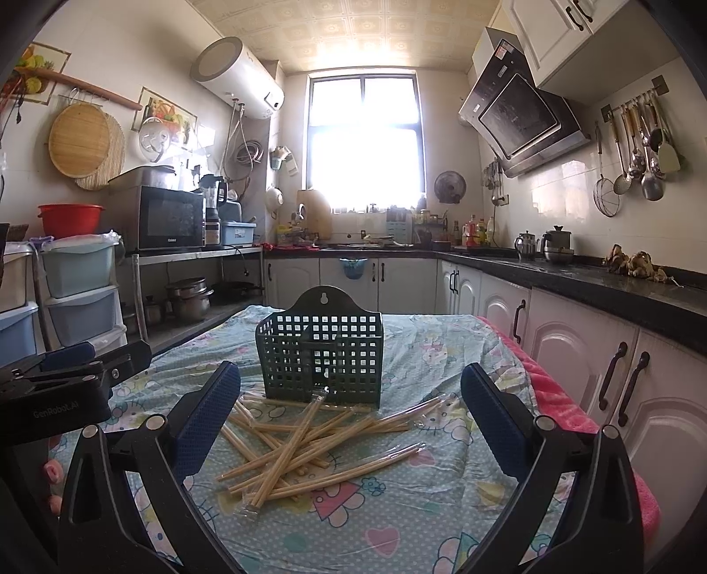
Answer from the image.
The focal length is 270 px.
please estimate depth for the spot at (291, 382)
Answer in a sentence.
The camera is separated from the spot at (291, 382) by 0.37 m.
Compute the depth of the spot at (538, 201) in camera coordinates. Answer in a sentence.
Measured from the camera, the spot at (538, 201) is 1.27 m away.
What's the as-the-crow-flies distance from the spot at (341, 83) to the spot at (142, 328)? Answer in a sentence.
A string stretched from the spot at (341, 83) to the spot at (142, 328) would measure 2.87 m.
Depth check: is the spot at (309, 368) in front of the spot at (325, 164) from the camera's point of view?
yes
which one closer to camera, the spot at (142, 328) or the spot at (435, 206)? Answer in a sentence.
Of the spot at (435, 206) and the spot at (142, 328), the one nearer the lens is the spot at (142, 328).
